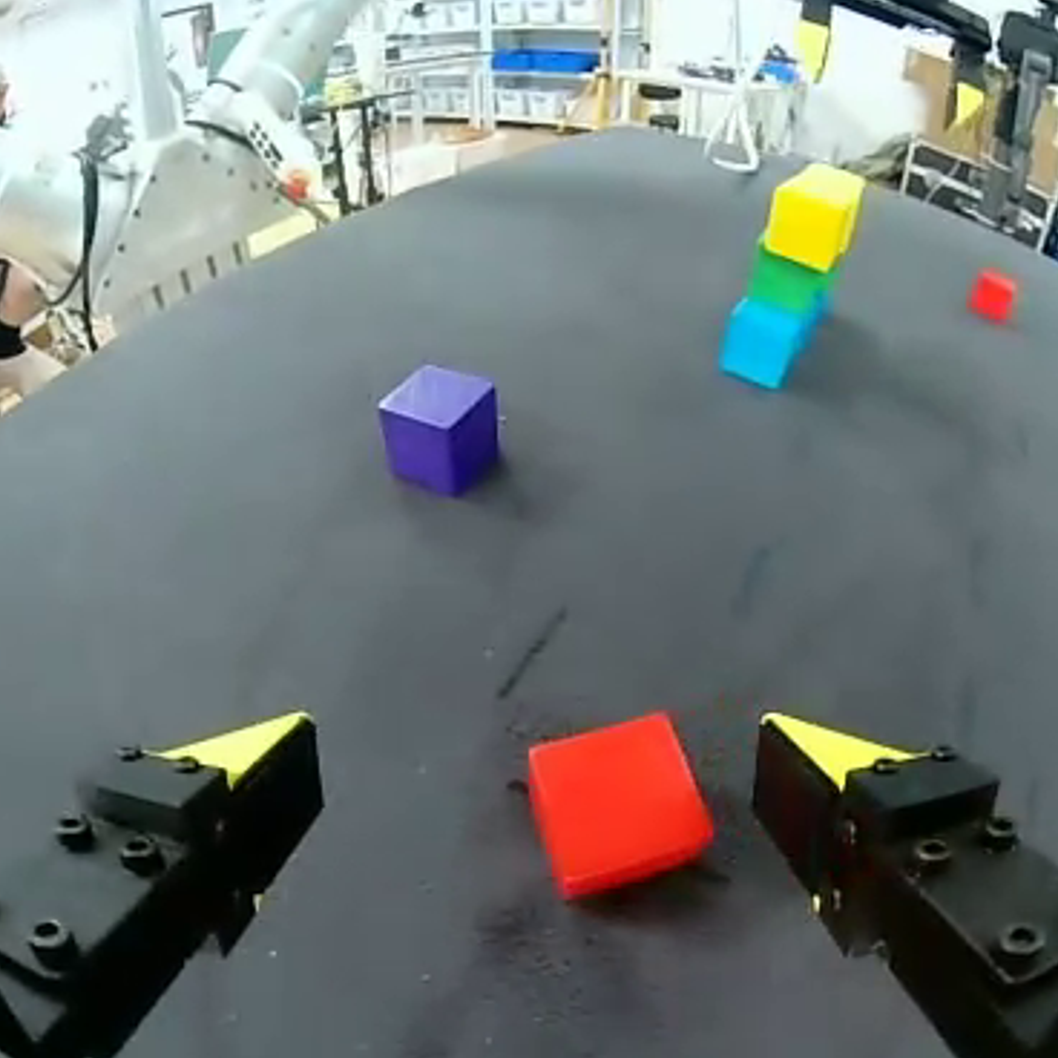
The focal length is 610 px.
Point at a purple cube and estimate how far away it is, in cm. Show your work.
Position in the image: (441, 415)
Endpoints: (439, 369), (439, 493)
Span in the image = 493 - 369 = 124 px
Actual span ≈ 4.2 cm
Distance from the camera = focal length · actual span / span in the image = 610 · 4.2 / 124 = 20.7 cm
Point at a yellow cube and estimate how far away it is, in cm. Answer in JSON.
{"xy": [817, 202], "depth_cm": 20.9}
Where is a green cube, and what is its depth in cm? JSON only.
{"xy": [786, 286], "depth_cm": 24.5}
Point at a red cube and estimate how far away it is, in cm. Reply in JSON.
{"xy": [619, 812], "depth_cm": 10.7}
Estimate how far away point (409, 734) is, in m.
0.14
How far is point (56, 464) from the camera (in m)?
0.22
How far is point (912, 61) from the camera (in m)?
2.59
